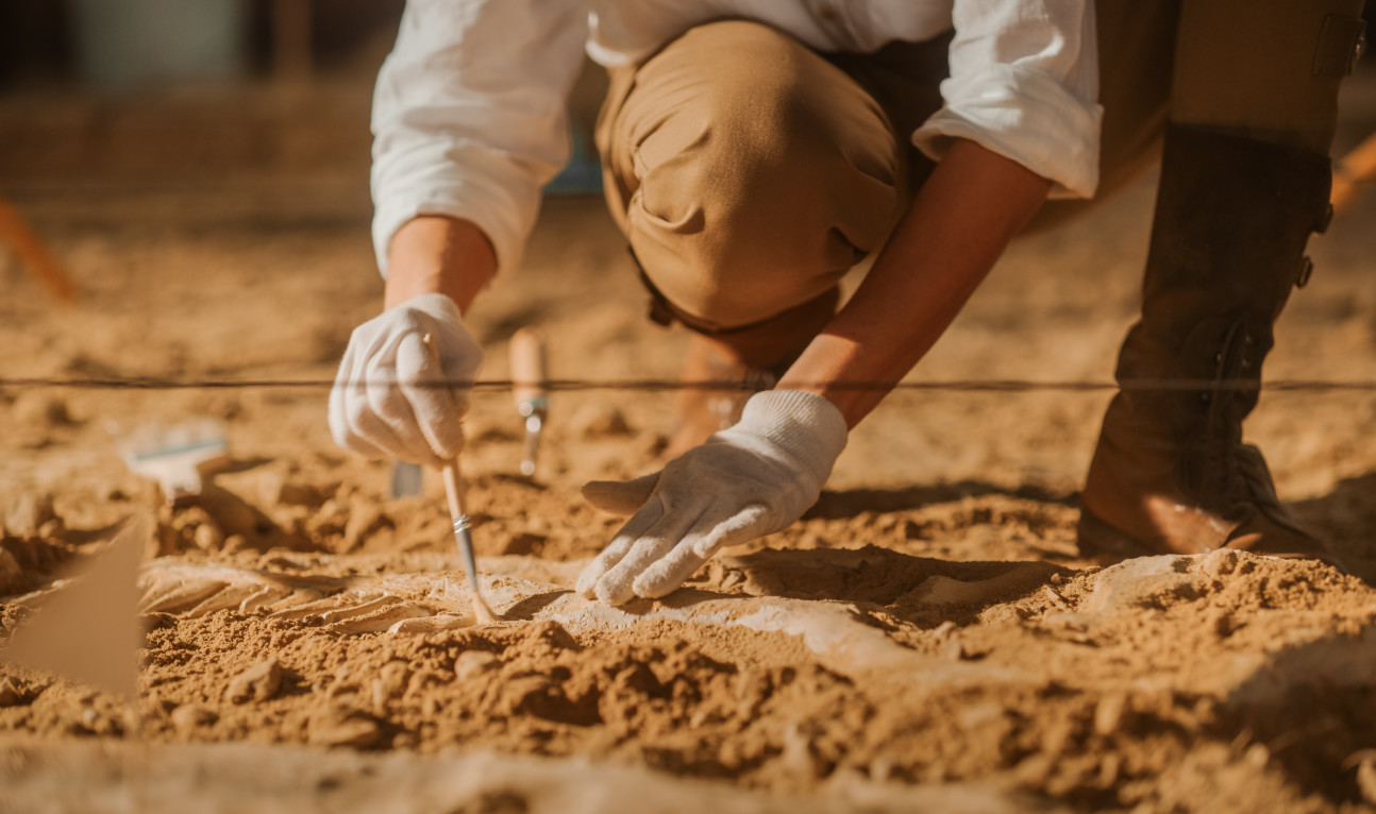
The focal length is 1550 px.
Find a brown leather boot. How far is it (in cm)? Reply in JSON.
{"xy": [1206, 356], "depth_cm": 118.3}
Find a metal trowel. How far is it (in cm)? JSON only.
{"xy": [530, 391], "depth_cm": 152.1}
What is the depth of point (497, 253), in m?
1.268
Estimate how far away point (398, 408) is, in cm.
109.4
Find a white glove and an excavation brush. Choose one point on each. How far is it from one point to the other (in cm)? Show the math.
White glove: at (716, 495), depth ≈ 104.7 cm
Excavation brush: at (463, 522), depth ≈ 108.5 cm
Offset in the image plane ≈ 17.7 cm
Depth offset = 108.5 - 104.7 = 3.8 cm
Distance = √(offset in the image plane² + depth offset²) = √(17.7² + 3.8²) = 18.1 cm
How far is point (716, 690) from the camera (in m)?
0.916
